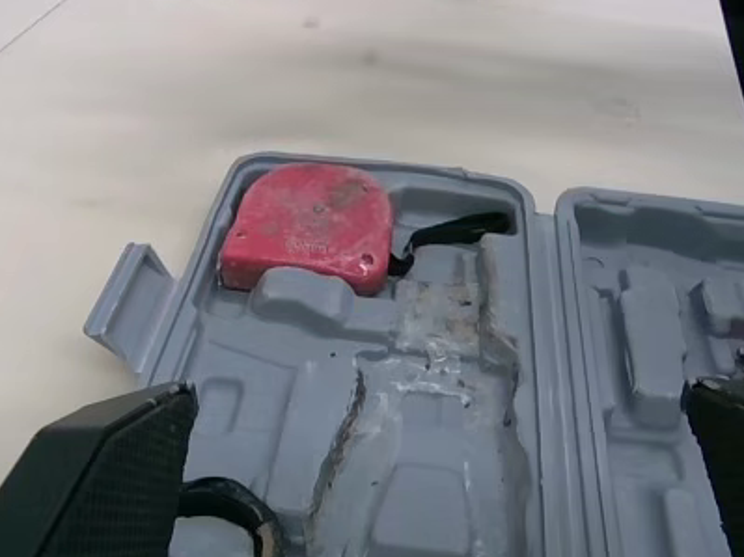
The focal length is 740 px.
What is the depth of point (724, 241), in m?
0.281
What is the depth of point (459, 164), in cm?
34.5
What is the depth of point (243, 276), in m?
0.255
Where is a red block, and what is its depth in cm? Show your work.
Pixel: (316, 217)
Edges: (233, 225), (391, 230)
Size in the image = √((391 - 233)² + (230 - 225)²) = 158 px
Physical size ≈ 5.7 cm
Depth = focal length × physical size / size in the image = 740 × 5.7 / 158 = 26.7 cm
